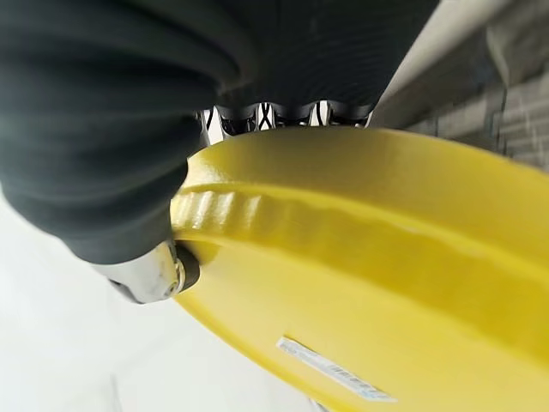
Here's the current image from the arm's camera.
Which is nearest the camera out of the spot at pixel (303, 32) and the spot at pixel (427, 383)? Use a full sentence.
Comparing the spot at pixel (303, 32) with the spot at pixel (427, 383), the nearer to the camera is the spot at pixel (303, 32).

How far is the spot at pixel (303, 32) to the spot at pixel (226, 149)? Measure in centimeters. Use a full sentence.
Measured in 3D, the distance from the spot at pixel (303, 32) to the spot at pixel (226, 149) is 5 centimeters.

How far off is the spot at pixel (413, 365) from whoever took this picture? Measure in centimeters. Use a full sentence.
Seen from the camera, the spot at pixel (413, 365) lies at a depth of 14 centimeters.

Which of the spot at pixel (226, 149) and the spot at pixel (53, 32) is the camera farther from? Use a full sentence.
Between the spot at pixel (226, 149) and the spot at pixel (53, 32), the one lying at greater depth is the spot at pixel (226, 149).

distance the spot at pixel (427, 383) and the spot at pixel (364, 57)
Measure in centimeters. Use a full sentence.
The spot at pixel (427, 383) and the spot at pixel (364, 57) are 17 centimeters apart.

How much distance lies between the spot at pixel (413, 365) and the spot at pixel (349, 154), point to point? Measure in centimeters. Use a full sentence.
The spot at pixel (413, 365) and the spot at pixel (349, 154) are 12 centimeters apart.

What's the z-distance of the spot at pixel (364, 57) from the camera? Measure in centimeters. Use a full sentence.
The depth of the spot at pixel (364, 57) is 6 centimeters.

